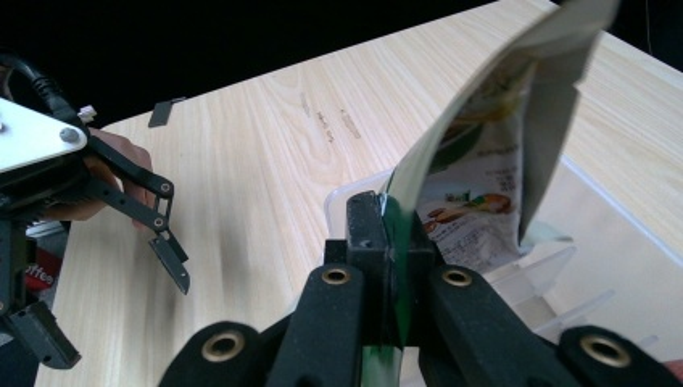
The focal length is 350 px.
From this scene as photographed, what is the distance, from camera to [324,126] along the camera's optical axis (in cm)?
36.8

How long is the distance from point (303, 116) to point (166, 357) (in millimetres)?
256

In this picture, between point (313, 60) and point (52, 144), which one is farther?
point (313, 60)

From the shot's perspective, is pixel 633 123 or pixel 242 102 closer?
pixel 633 123

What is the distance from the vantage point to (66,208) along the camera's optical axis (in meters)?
0.226

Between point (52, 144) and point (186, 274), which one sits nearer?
point (52, 144)

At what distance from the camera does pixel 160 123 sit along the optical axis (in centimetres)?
41.3

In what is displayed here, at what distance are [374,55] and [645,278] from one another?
364mm

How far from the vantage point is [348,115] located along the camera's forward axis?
1.223ft

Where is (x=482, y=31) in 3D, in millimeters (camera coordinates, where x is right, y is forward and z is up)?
(177, 436, 203)

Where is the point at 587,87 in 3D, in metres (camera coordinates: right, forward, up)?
(0.246, 0.348, 0.106)

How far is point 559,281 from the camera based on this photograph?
21.0cm

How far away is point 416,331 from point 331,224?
0.133m

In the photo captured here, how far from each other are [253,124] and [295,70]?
0.107 meters

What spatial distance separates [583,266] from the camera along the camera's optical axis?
0.189 meters

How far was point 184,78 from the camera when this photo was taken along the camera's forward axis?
0.615 metres

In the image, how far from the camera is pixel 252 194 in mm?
324

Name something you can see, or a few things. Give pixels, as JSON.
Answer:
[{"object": "bin", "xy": [342, 197]}, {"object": "pouch", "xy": [484, 153]}]
